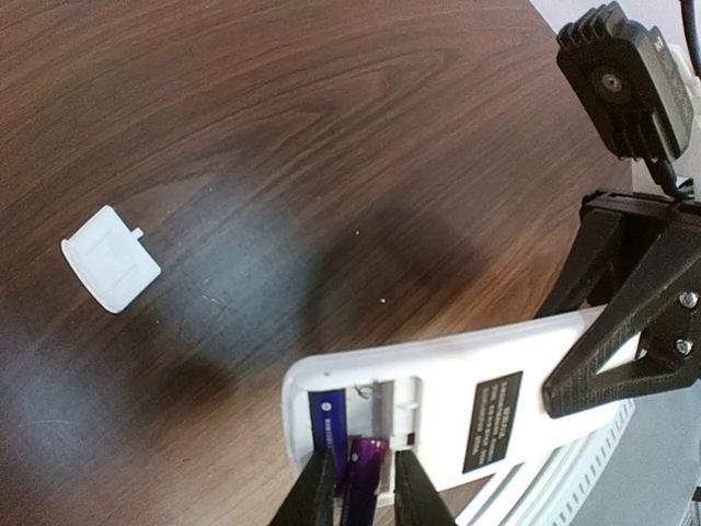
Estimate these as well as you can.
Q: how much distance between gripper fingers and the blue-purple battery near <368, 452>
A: 0.2 in
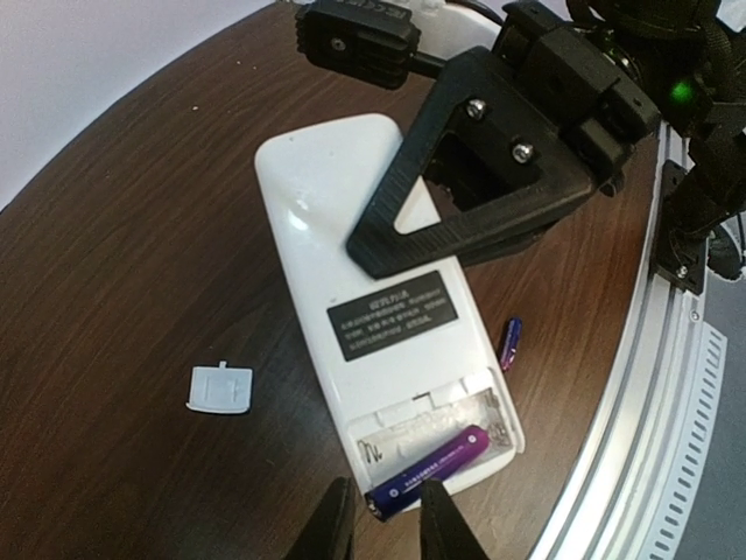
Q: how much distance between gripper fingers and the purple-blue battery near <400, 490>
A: 0.4 in
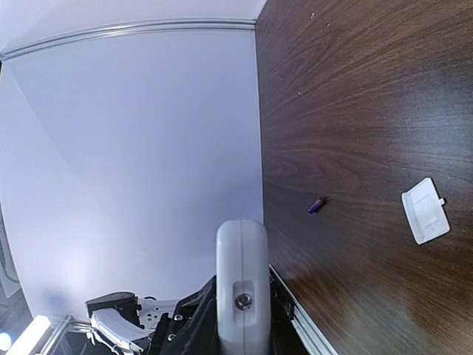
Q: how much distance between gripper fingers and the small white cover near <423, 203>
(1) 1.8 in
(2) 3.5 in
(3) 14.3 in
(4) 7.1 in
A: 4
